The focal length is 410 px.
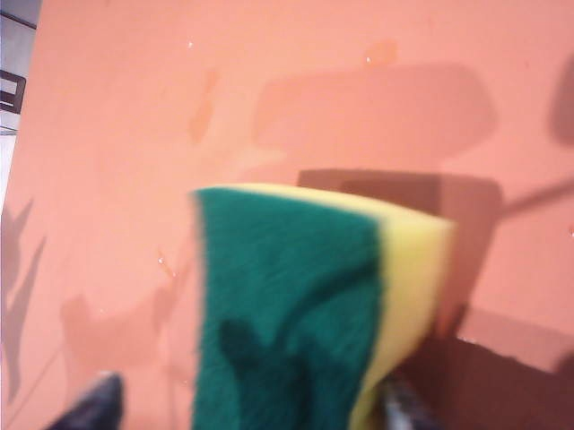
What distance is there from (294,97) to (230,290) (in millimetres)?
83

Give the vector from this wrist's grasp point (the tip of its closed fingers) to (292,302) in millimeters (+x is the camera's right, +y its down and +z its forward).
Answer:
(9, -13, 16)

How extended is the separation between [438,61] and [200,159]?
0.385 feet

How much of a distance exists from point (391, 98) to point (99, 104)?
222 mm

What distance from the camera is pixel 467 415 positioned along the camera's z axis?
0.11 metres

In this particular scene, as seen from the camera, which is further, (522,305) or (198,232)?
(198,232)

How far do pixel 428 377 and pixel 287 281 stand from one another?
0.05 meters

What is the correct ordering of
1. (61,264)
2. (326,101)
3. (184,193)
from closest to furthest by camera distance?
1. (326,101)
2. (184,193)
3. (61,264)

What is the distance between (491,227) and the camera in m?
0.11

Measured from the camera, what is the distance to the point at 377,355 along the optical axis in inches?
4.02

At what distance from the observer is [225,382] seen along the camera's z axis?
0.12 m

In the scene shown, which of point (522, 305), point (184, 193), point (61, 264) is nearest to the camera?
point (522, 305)

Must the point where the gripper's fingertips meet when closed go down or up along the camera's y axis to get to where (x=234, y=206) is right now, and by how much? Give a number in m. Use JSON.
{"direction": "up", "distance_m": 0.039}

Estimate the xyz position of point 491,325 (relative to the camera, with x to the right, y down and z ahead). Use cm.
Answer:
(5.3, 3.0, 10.8)

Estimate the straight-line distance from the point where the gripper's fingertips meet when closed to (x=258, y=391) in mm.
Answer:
22

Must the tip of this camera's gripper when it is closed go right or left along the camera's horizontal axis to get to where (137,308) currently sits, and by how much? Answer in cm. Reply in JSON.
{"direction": "left", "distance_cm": 7.2}

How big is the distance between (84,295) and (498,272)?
235 mm

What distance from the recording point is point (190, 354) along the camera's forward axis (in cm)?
18.3

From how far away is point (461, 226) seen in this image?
11.7 centimetres

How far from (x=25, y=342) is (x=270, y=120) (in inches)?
10.34

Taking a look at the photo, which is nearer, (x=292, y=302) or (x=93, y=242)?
(x=292, y=302)

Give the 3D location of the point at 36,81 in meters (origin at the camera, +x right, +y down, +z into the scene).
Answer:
(-0.233, -0.120, 0.372)

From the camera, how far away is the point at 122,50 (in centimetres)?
26.9

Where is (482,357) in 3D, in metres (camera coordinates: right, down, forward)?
(0.050, 0.038, 0.109)

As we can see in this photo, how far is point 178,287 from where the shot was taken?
0.20 meters

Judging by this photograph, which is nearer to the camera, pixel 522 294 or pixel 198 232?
pixel 522 294

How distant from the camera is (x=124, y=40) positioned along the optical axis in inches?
10.59
